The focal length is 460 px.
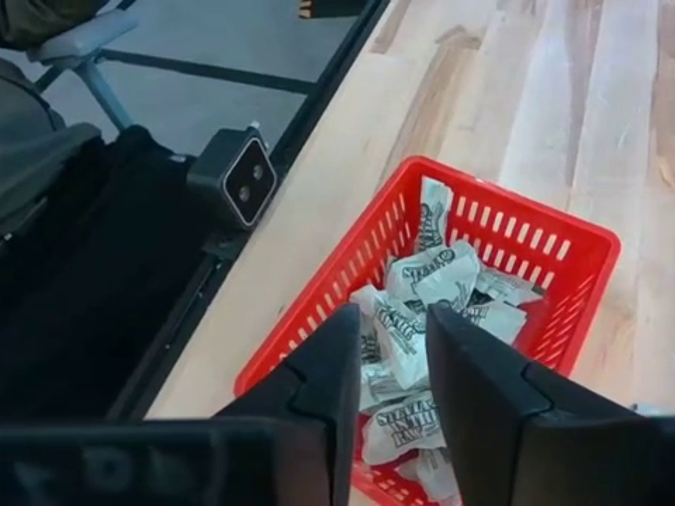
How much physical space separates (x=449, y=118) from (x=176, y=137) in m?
1.394

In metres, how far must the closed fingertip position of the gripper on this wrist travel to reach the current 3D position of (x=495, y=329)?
0.126

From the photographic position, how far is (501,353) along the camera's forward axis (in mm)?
79

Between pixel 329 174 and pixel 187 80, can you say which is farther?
pixel 187 80

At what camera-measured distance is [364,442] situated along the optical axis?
21.2 centimetres

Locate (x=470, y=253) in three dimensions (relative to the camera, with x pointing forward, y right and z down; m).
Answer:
(0.230, 0.067, 0.000)

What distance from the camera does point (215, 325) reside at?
0.878 ft

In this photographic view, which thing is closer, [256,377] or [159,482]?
[159,482]

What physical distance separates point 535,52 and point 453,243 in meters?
0.221

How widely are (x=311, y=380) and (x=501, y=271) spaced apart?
199mm

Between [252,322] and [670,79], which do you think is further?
[670,79]

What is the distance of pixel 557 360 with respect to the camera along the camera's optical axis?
0.187m

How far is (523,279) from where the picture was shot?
0.247m

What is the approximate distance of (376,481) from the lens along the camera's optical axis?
0.185 m

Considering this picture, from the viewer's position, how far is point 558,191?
0.287 m

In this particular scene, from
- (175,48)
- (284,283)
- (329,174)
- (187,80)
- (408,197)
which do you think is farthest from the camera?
(175,48)

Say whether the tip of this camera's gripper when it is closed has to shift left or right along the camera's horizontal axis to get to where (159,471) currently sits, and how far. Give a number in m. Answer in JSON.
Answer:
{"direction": "left", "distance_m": 0.029}

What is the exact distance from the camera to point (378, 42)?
392mm

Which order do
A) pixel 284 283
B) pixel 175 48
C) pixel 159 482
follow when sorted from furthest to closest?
pixel 175 48, pixel 284 283, pixel 159 482

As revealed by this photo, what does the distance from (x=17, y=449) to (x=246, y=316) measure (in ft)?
0.774

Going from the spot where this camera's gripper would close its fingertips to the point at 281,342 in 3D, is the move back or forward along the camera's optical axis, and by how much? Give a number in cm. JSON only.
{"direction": "forward", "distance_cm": 9.1}

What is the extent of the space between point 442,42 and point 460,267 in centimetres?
24.7

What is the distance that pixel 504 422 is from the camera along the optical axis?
2.60 inches

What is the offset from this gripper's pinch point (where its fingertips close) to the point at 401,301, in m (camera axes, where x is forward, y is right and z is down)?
(0.127, 0.018, 0.007)

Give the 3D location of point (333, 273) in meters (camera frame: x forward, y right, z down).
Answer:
(0.216, -0.001, 0.009)

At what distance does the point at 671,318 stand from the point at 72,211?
52.3cm

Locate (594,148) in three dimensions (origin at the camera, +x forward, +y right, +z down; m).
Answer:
(0.303, 0.175, -0.071)
